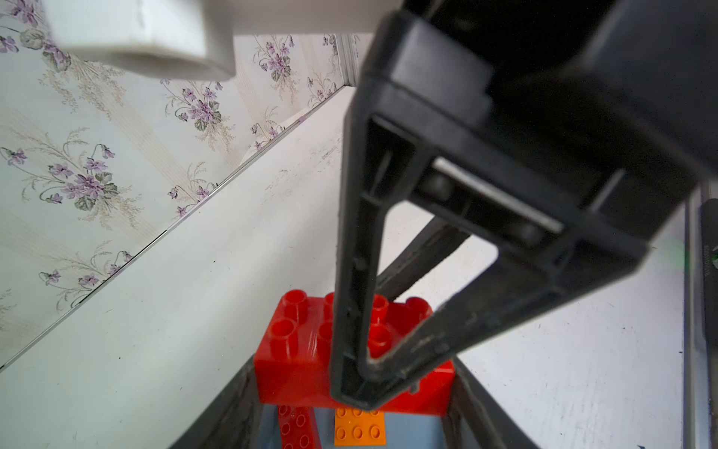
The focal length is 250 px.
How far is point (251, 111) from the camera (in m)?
0.61
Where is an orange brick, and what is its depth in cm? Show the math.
Location: (360, 429)
Edges: (334, 427), (384, 427)
Size in pixels = 384 − 334 = 50 px
Physical size ≈ 4.7 cm
Distance from the camera = focal length × physical size / size in pixels = 250 × 4.7 / 50 = 23.5 cm
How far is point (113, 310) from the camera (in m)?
0.40
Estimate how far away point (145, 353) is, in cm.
34.9
